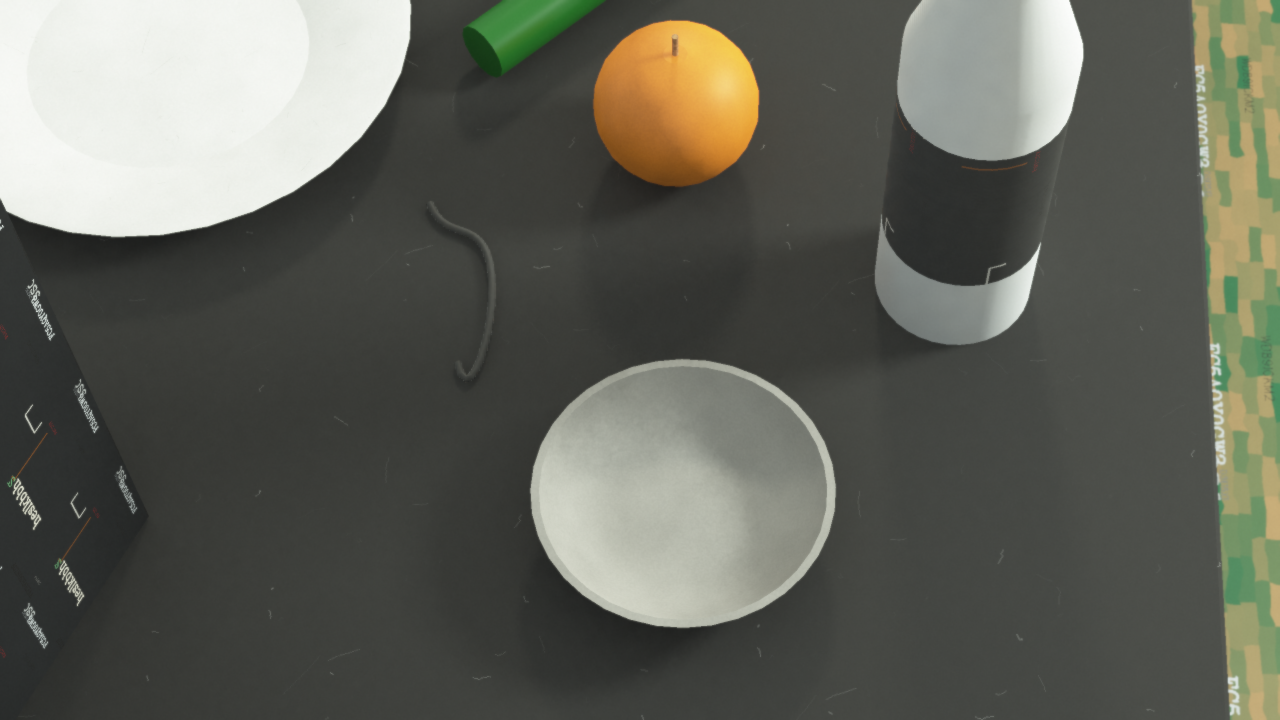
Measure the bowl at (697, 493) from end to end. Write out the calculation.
Real span ≈ 10.8 cm
Opposite edges: (531, 483), (834, 502)
Span in the image = √((834 − 531)² + (502 − 483)²) = 304 px
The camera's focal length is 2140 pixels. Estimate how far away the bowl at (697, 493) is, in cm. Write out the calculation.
Depth = focal length × real span / span in the image = 2140 × 10.8 / 304 = 76.0 cm
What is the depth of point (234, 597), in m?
0.767
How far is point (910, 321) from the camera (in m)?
0.814
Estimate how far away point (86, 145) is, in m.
0.873
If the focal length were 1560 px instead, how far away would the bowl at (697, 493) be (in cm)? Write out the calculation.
Depth = focal length × real span / span in the image = 1560 × 10.8 / 304 = 55.4 cm
